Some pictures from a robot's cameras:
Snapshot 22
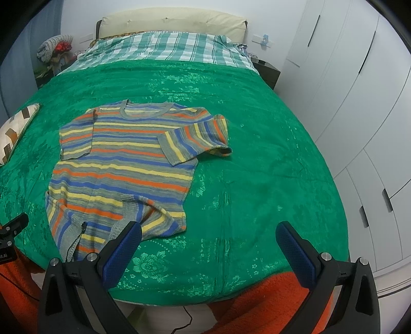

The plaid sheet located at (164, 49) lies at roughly 98 centimetres from the camera.
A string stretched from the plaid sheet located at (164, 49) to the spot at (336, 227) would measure 155 centimetres.
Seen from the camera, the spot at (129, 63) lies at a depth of 72 centimetres.
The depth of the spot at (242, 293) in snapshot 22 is 22 centimetres.
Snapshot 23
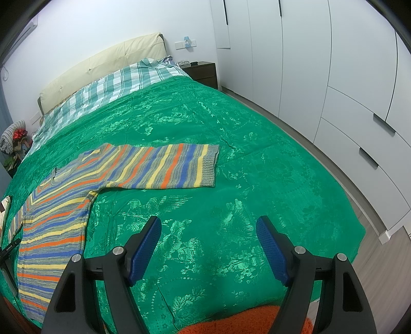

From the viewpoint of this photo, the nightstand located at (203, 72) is 138 centimetres away.
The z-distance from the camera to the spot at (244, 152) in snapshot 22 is 38 centimetres.
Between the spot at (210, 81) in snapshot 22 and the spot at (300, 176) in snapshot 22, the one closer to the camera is the spot at (300, 176) in snapshot 22.
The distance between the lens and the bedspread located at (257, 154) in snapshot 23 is 27 centimetres.
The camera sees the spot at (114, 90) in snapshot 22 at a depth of 48 centimetres.
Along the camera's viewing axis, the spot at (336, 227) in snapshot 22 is 29 centimetres out.
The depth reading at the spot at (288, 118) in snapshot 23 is 102 centimetres.
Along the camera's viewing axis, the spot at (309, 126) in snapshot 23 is 84 centimetres out.
